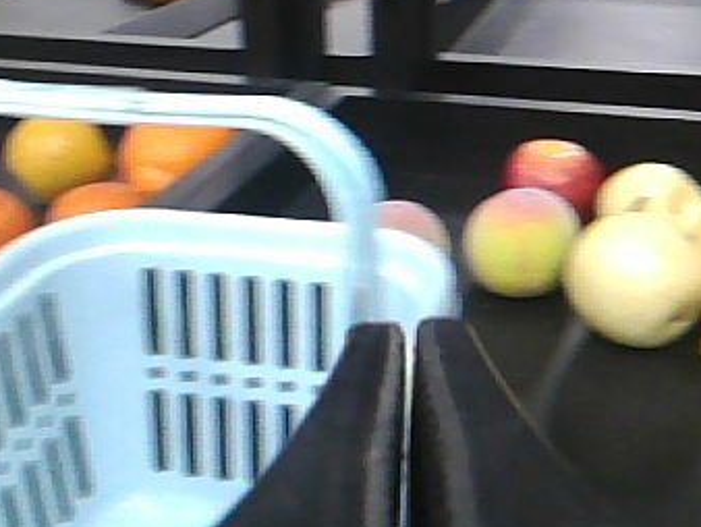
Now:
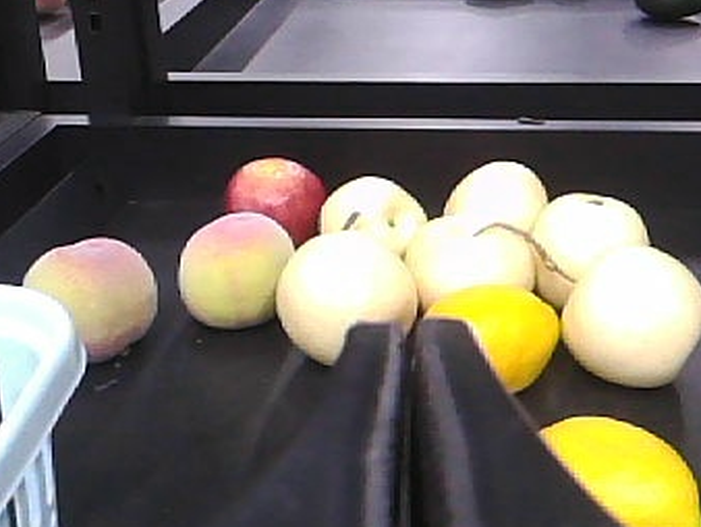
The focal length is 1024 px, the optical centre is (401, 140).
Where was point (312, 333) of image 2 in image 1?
[604, 307]
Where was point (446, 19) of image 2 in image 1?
[700, 15]
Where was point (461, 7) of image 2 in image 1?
out of view
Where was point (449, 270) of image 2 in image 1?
out of view
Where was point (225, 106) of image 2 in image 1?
[494, 88]
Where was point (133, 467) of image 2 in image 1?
hidden
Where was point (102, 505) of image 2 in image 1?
hidden
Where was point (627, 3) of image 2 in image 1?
out of view
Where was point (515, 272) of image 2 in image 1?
out of view
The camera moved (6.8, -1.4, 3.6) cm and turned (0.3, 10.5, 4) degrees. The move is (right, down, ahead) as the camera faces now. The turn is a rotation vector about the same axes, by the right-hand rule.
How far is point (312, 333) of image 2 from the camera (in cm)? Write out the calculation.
In image 1: (604, 307)
Lens distortion: small
With the camera's turn undone = (604, 307) rotated by (-0.3, -10.5, -4) degrees = (425, 301)
Disparity in x = 425 - 312 = 113 px
Pixels from centre = 425 - 401 = 24 px
Depth = (focal length * move right - pixels from centre * move ahead) / disparity = (1024 * 6.8 - 24 * 3.6) / 113 = (6963.2 - 86.4) / 113 = 6876.8 / 113 = 60.9 cm
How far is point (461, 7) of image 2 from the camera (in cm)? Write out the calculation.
In image 1: out of view, so can't triangulate
Estimated depth ~ 144.1 cm
